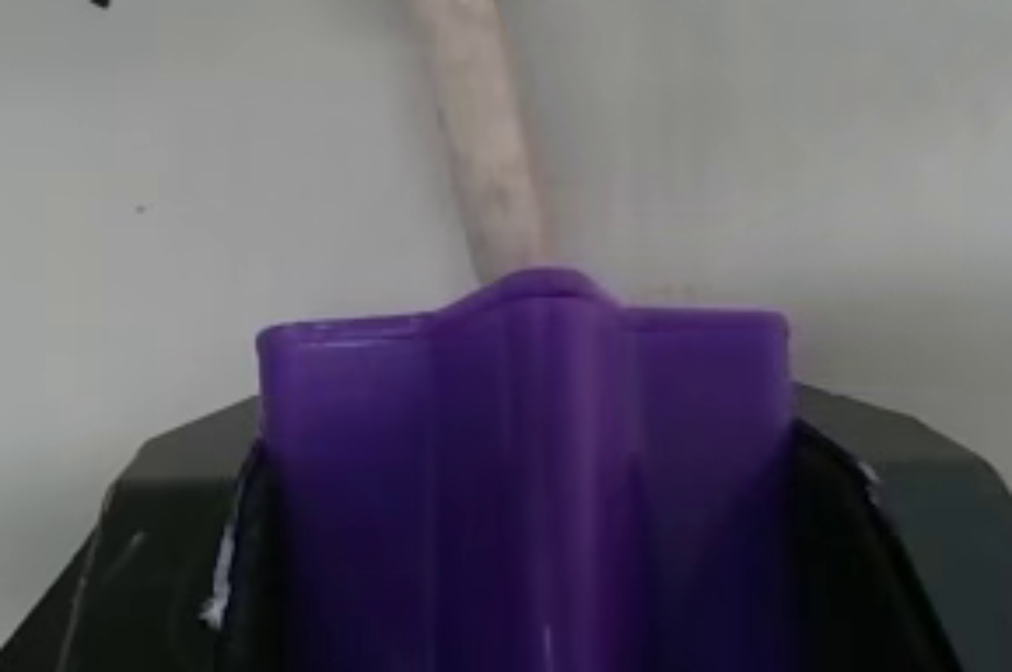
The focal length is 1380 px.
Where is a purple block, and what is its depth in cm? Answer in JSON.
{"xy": [534, 477], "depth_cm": 7.6}
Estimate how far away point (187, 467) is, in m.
0.079
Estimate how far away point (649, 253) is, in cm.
10.2
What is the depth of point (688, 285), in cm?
10.2
